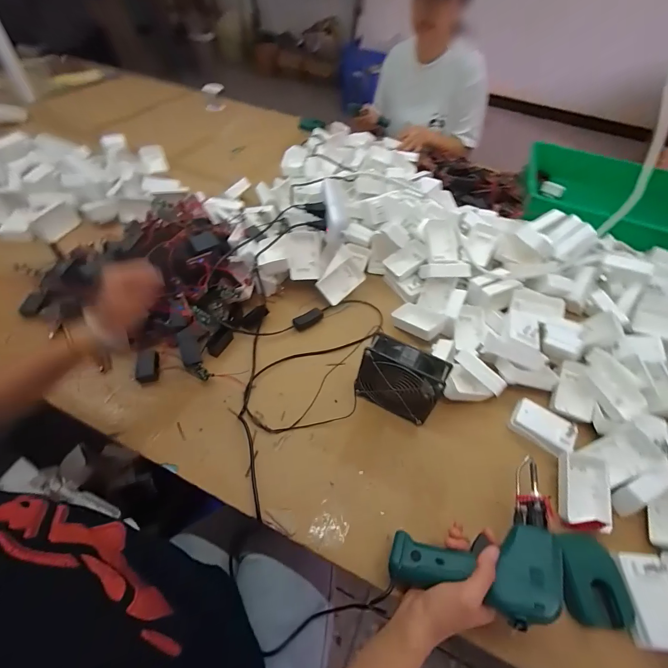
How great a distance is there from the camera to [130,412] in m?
0.510

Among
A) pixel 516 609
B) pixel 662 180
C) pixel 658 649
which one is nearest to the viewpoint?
pixel 516 609

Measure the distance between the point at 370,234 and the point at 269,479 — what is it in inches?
19.80

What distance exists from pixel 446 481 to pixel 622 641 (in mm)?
238

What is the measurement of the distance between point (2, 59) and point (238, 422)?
167.8cm

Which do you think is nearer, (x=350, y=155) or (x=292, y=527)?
(x=292, y=527)

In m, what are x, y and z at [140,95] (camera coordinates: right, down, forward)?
(-0.735, -0.907, 1.305)

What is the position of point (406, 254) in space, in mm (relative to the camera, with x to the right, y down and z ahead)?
(155, -170, 725)

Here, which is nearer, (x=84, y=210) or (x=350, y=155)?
(x=84, y=210)

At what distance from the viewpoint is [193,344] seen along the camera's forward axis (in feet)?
1.880

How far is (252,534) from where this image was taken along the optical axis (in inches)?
22.36

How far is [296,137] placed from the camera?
1.190 m

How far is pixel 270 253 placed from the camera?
2.230 feet

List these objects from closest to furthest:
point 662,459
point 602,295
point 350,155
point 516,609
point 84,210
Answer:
point 516,609, point 662,459, point 602,295, point 84,210, point 350,155

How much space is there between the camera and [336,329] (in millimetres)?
641

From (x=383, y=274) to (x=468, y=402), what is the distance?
329mm

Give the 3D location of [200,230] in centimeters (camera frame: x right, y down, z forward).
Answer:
(-24.4, -19.0, 63.0)

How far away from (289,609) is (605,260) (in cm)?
81.8

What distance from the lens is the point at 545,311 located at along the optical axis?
64.9 centimetres

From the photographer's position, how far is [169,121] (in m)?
1.247

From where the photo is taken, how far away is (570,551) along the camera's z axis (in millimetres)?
438

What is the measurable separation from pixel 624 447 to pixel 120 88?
188.5 cm

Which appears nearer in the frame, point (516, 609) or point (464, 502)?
point (516, 609)
